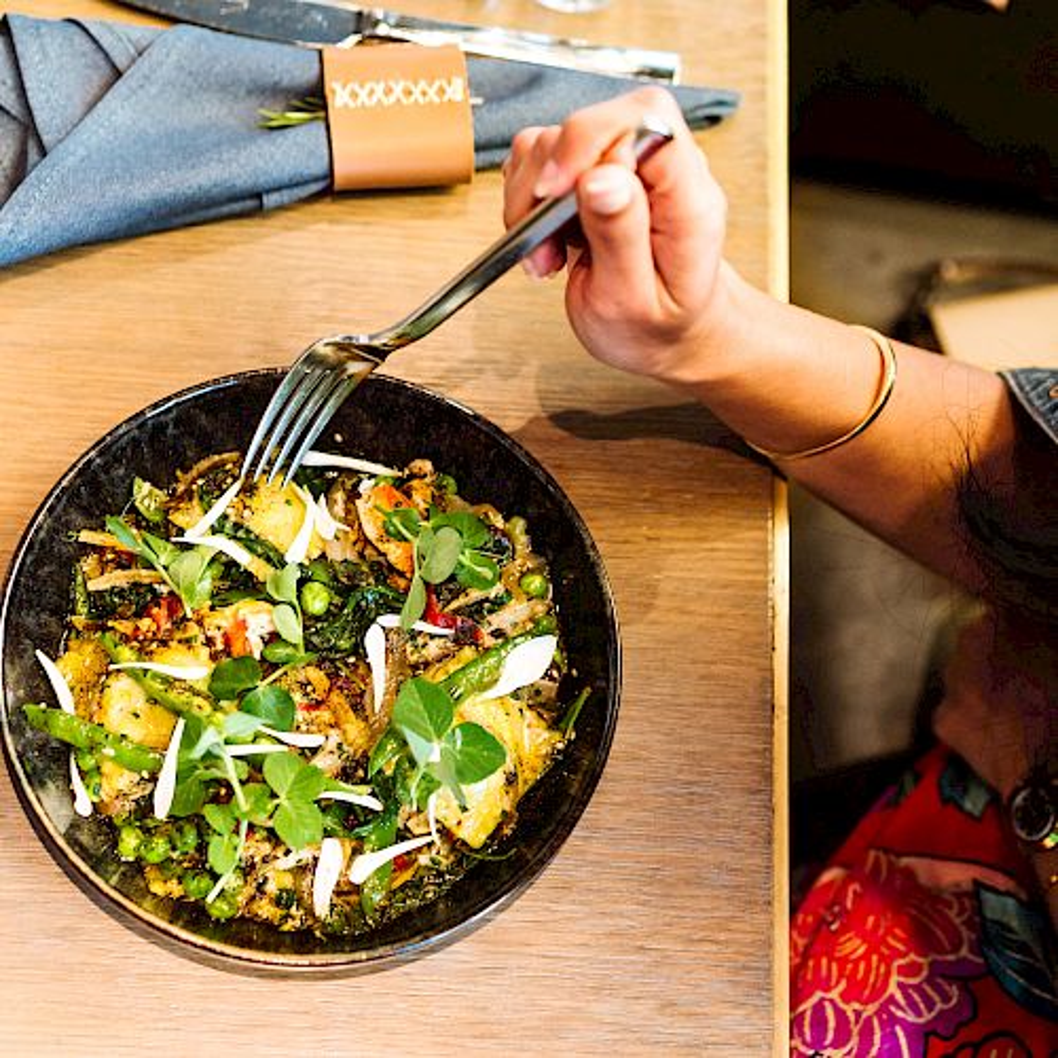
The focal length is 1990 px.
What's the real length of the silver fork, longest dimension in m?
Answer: About 0.186 meters.
